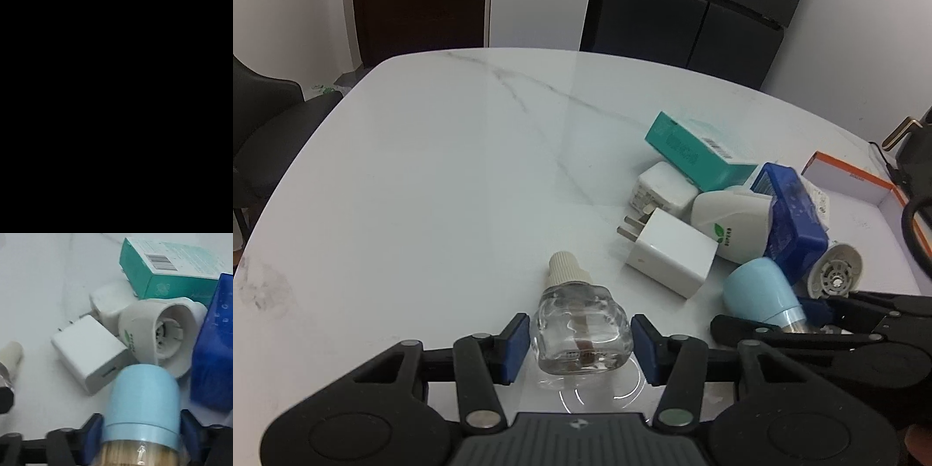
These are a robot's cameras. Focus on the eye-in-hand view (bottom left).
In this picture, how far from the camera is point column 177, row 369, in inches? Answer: 6.2
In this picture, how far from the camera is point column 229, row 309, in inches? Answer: 5.0
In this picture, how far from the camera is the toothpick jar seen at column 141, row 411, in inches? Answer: 4.4
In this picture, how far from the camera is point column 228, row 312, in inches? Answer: 4.9
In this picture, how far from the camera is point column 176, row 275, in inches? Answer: 6.5
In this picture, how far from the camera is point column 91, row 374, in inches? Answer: 6.0
